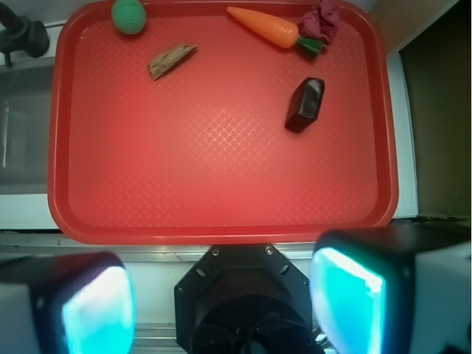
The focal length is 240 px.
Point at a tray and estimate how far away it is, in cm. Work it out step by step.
Location: (221, 200)
Edges: (51, 122), (391, 122)
Span in the image = 391 - 51 = 340 px
Physical span ~ 39.3 cm
Distance from the camera = focal length * physical span / span in the image = 240 * 39.3 / 340 = 27.7 cm
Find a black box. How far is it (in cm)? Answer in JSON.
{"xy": [306, 104], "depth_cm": 24.6}
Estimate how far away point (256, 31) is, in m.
0.282
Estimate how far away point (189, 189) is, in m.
0.277
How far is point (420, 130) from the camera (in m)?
0.281
